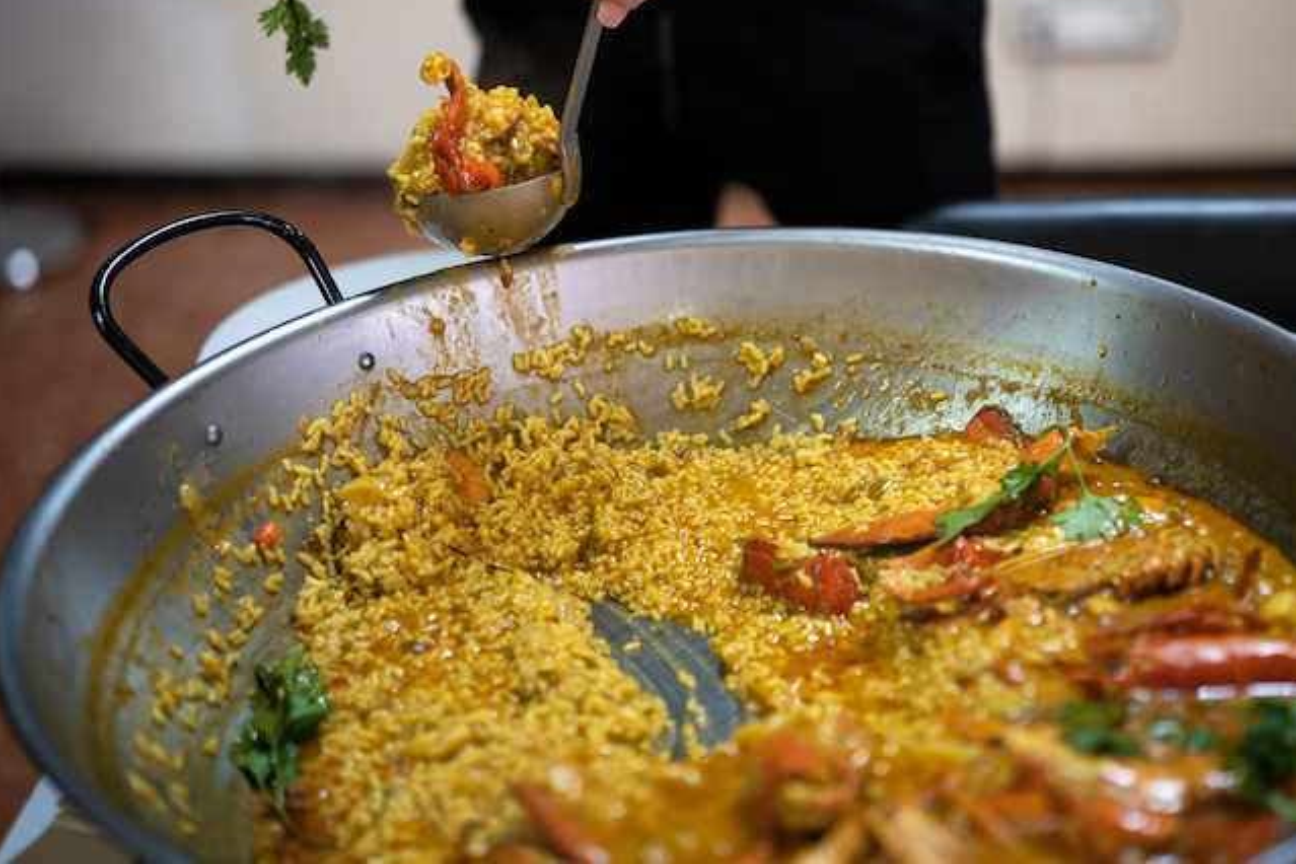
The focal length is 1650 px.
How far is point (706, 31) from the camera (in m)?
1.250
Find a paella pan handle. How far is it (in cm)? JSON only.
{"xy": [171, 236], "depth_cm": 83.3}
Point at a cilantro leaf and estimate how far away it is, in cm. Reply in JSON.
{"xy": [280, 731], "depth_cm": 79.6}
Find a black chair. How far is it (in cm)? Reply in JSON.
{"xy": [1240, 250], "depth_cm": 115.7}
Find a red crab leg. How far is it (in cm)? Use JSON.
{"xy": [1226, 662], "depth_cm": 74.8}
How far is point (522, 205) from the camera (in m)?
0.940
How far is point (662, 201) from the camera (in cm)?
134.6
